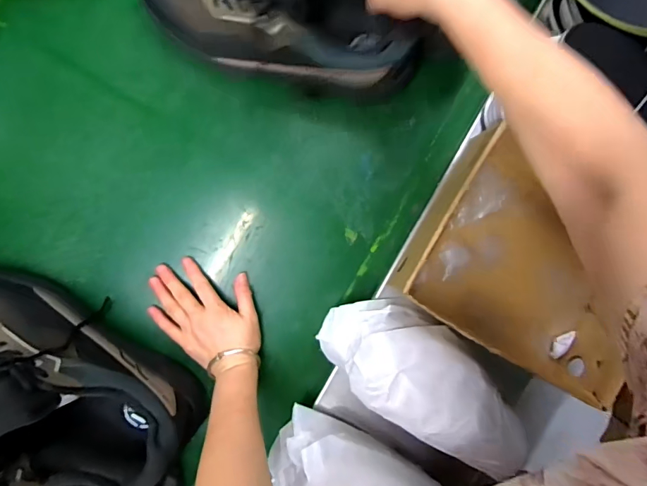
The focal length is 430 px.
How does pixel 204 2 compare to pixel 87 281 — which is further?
pixel 87 281

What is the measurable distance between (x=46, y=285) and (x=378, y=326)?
0.384 metres

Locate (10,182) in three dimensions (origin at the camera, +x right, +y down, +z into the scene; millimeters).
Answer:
(-357, -69, 494)

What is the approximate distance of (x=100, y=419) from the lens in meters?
0.488

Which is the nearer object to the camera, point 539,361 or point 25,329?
point 25,329

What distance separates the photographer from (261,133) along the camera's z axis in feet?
1.715

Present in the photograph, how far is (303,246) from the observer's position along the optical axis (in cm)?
54.3

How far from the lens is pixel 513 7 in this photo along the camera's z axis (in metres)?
0.322

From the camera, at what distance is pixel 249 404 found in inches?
18.69

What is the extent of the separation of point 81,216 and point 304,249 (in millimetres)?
269

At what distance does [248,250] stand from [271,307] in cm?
7.9

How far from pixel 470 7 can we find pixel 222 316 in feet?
1.320

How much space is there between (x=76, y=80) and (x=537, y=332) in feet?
2.061

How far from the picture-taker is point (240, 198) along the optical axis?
536mm

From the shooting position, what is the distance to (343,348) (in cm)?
48.8

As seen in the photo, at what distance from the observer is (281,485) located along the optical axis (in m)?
0.480

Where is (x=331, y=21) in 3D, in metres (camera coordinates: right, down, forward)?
(0.009, -0.250, 0.478)

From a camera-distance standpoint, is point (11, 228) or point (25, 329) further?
point (11, 228)

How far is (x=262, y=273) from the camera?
543mm

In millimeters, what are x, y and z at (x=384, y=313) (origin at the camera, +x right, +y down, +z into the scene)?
(69, 80, 480)

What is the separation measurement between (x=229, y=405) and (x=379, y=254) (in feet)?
0.837
